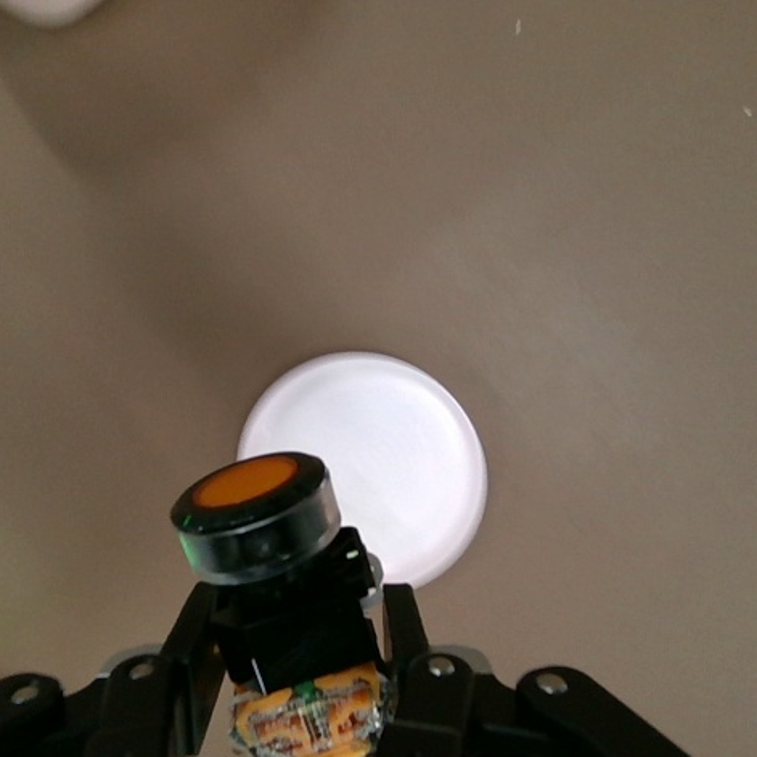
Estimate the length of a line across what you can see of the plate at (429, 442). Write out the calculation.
True size ≈ 18.6 cm
Edge pixels: (283, 376), (476, 531)
Size in pixels = √((476 - 283)² + (531 - 376)²) = 248 px
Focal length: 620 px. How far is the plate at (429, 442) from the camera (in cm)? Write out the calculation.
Distance from the camera = focal length · true size / size in pixels = 620 · 18.6 / 248 = 46.5 cm
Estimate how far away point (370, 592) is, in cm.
13.7
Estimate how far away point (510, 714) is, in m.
0.107
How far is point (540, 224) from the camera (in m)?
0.447
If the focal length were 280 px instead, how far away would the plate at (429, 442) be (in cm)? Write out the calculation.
Distance from the camera = focal length · true size / size in pixels = 280 · 18.6 / 248 = 21.0 cm
